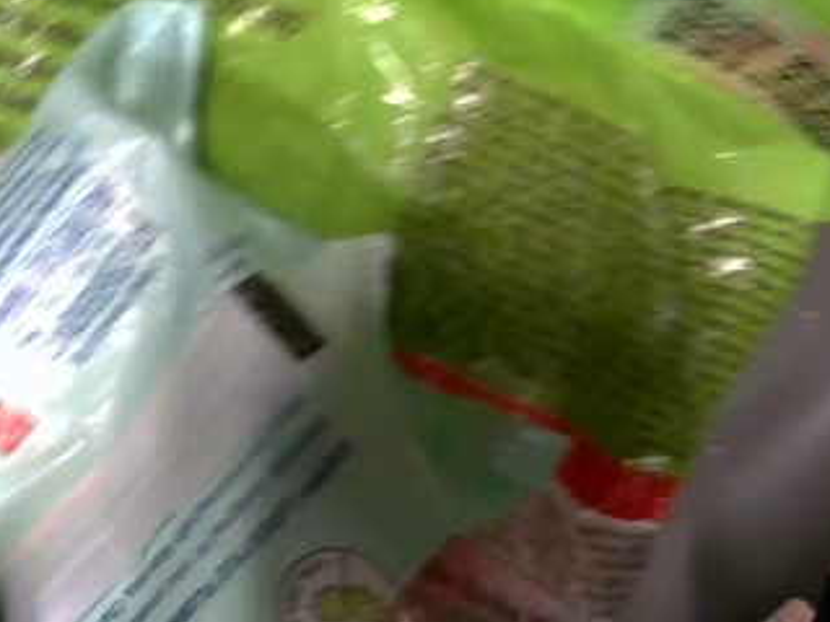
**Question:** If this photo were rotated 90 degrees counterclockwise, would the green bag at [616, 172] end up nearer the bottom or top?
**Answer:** Top.

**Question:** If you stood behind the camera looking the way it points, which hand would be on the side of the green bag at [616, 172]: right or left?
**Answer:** Right.

